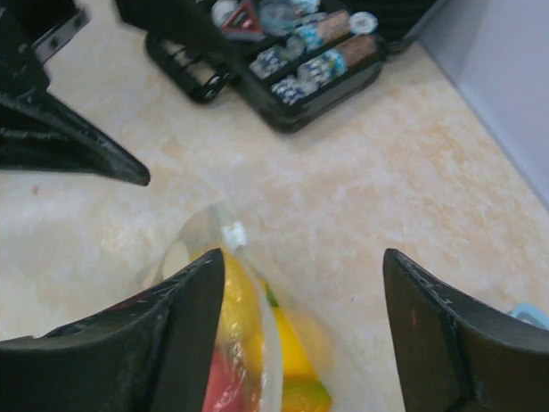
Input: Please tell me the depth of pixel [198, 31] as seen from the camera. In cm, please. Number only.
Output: 21.6
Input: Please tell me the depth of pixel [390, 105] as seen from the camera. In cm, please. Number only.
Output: 57.3
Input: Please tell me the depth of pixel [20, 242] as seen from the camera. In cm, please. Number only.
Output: 41.3
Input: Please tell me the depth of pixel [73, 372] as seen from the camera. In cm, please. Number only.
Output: 5.5
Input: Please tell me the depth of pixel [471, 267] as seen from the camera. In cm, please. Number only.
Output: 46.6
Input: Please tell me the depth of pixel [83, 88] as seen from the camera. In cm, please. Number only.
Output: 50.8
